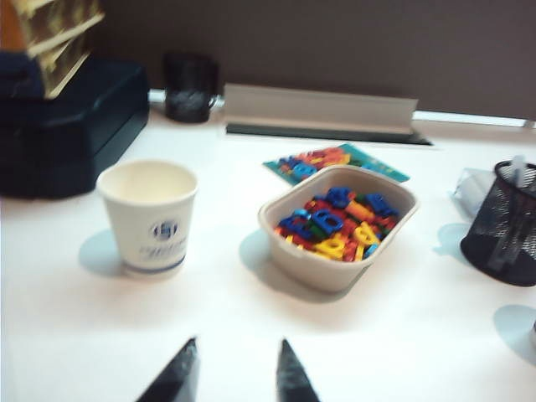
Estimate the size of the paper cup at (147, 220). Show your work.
Actual size ≈ 9.5 cm
Opposite edges: (147, 160), (147, 273)
Size in pixels = 273 − 160 = 113 px
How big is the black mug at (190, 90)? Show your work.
Actual size ≈ 11.8 cm
Opposite edges: (190, 52), (190, 123)
Size in pixels = 123 − 52 = 71 px
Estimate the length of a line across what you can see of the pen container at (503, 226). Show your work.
Actual size ≈ 11.7 cm
Opposite edges: (497, 163), (497, 280)
Size in pixels = 280 − 163 = 117 px
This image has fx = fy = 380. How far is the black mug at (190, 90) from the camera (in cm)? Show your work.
Depth = focal length × actual size ÷ size in pixels = 380 × 11.8 ÷ 71 = 63.2 cm
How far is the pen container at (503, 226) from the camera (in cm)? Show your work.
Depth = focal length × actual size ÷ size in pixels = 380 × 11.7 ÷ 117 = 38.0 cm
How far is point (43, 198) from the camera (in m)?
0.398
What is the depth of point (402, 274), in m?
0.373
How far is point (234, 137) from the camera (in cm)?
60.5
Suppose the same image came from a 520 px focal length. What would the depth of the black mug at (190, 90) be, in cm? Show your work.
Depth = focal length × actual size ÷ size in pixels = 520 × 11.8 ÷ 71 = 86.4 cm
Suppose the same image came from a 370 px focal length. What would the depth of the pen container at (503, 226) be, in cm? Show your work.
Depth = focal length × actual size ÷ size in pixels = 370 × 11.7 ÷ 117 = 37.0 cm
